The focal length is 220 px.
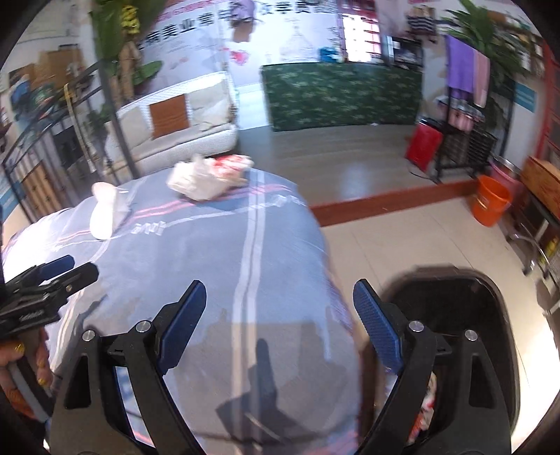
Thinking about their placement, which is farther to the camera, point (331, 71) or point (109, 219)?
point (331, 71)

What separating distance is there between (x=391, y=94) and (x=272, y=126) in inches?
55.32

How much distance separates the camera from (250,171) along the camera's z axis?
382mm

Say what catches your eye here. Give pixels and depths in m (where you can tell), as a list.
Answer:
- black rack (466, 140)
- orange bucket (490, 199)
- red bin (424, 141): 1.184 m
- white sofa (181, 143): 1.234 m
- green-covered counter (343, 94): 1.846 m
- black trash bin (490, 315)

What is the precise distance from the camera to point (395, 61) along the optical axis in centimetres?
165.9

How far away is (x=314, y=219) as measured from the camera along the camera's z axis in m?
0.285

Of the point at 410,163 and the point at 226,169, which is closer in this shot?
the point at 226,169

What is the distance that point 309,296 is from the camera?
0.189m

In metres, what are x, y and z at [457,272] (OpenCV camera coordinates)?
(0.242, 0.062, 0.219)

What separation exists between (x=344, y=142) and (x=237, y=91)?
4.511 ft

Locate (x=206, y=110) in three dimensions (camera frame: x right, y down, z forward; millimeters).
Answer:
(-582, -906, 1414)

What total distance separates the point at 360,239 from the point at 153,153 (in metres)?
1.417

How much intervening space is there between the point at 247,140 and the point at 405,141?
5.084 feet

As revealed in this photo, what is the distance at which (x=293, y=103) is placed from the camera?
1.892 m

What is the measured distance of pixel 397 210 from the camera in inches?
46.59

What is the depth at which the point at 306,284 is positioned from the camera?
0.200 metres

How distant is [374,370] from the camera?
161mm
